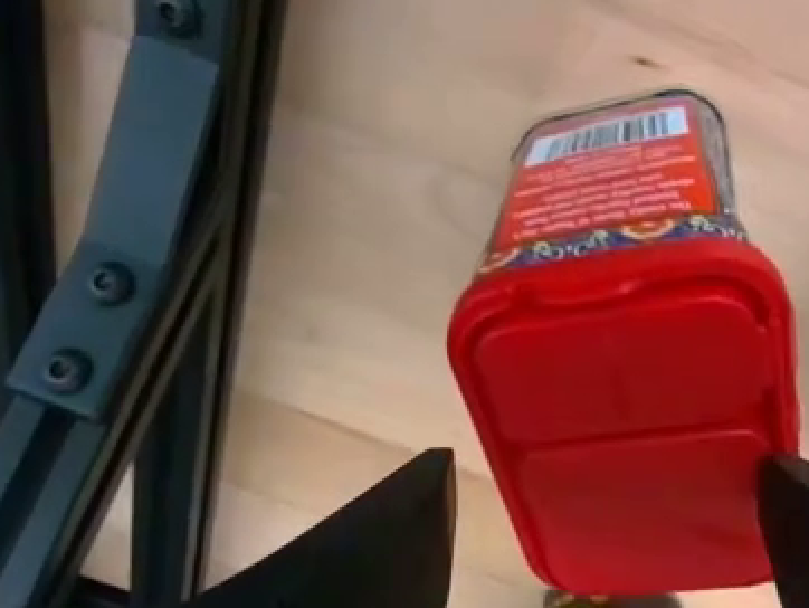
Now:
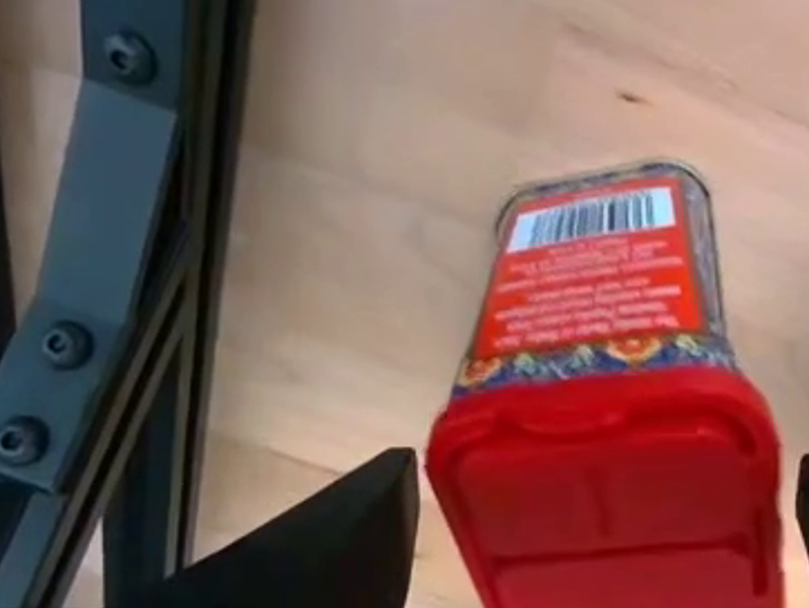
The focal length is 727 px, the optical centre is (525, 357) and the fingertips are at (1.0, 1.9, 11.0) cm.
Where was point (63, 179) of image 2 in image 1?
[109, 137]
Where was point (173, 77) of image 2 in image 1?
[216, 30]
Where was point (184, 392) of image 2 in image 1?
[214, 344]
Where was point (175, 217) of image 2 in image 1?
[213, 166]
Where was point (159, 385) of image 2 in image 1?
[192, 335]
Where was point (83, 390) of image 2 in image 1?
[125, 325]
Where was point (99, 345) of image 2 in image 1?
[140, 284]
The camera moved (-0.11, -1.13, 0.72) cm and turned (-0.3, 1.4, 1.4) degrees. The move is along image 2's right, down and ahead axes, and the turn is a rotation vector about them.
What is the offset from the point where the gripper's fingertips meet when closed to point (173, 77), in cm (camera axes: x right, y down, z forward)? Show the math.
In image 1: (216, 30)
Lens distortion: small
Without the rotation = (216, 30) rotated by (0.3, -1.4, -1.4) degrees = (186, 30)
Parallax in y = 30 - 77 = -47 px
Pixels from centre = 30 - 357 = -327 px
Depth = (focal length * move down - pixels from centre * move ahead) / parallax = (727 * (-1.13) - (-327) * 0.72) / (-47) = (-821.51 - (-235.44)) / (-47) = -586.07 / (-47) = 12.5 cm
Right of the camera = (x - centre x) * depth / focal length = (173 - 525) * 12.5 / 727 = -6.1 cm
Down from the camera = (y - centre y) * depth / focal length = (77 - 357) * 12.5 / 727 = -4.8 cm
Offset = (right, down, depth) - fingertips = (-6.1, -4.8, 12.5) - (1.0, 1.9, 11.0) = (-7.1, -6.7, 1.5) cm
Between the fingers? no
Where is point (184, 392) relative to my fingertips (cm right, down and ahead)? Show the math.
In image 1: (214, 344)
Lens distortion: small
Without the rotation = (214, 344) rotated by (0.3, -1.4, -1.4) degrees = (192, 348)
Parallax in y = 348 - 392 = -44 px
Pixels from centre = 348 - 357 = -9 px
Depth = (focal length * move down - pixels from centre * move ahead) / parallax = (727 * (-1.13) - (-9) * 0.72) / (-44) = (-821.51 - (-6.48)) / (-44) = -815.03 / (-44) = 18.5 cm
Right of the camera = (x - centre x) * depth / focal length = (184 - 525) * 18.5 / 727 = -8.7 cm
Down from the camera = (y - centre y) * depth / focal length = (392 - 357) * 18.5 / 727 = 0.9 cm
Offset = (right, down, depth) - fingertips = (-8.7, 0.9, 18.5) - (1.0, 1.9, 11.0) = (-9.7, -1.0, 7.5) cm
Between the fingers? no
